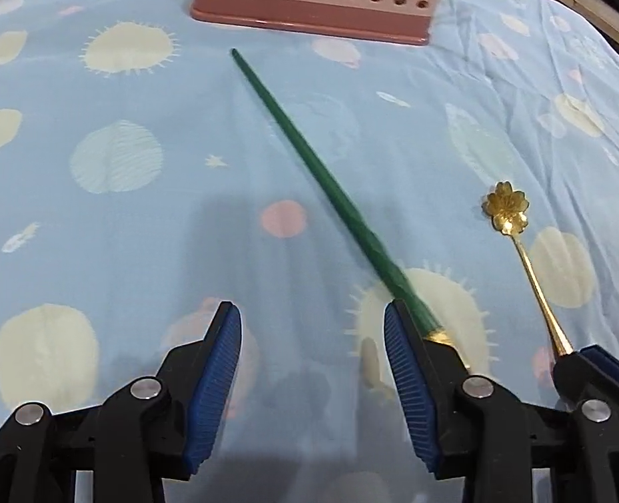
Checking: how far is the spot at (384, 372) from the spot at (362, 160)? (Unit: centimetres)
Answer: 10.6 centimetres.
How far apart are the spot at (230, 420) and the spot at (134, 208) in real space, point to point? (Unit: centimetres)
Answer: 9.6 centimetres.
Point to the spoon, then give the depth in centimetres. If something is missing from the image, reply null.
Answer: (520, 250), 18.7 centimetres
